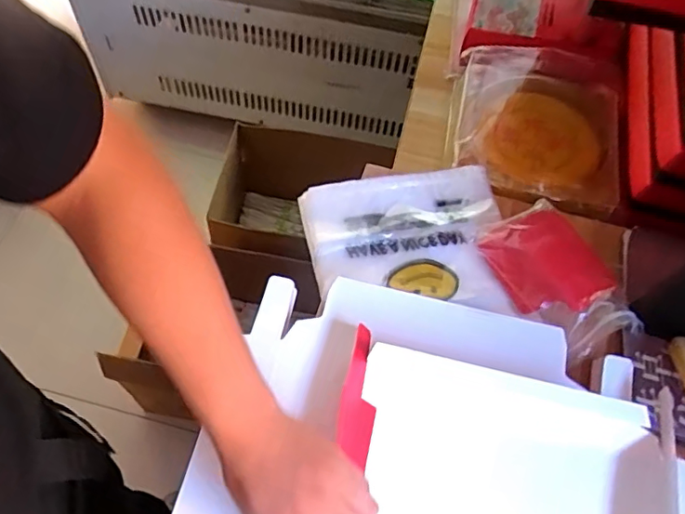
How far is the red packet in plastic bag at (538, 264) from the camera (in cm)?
51.9
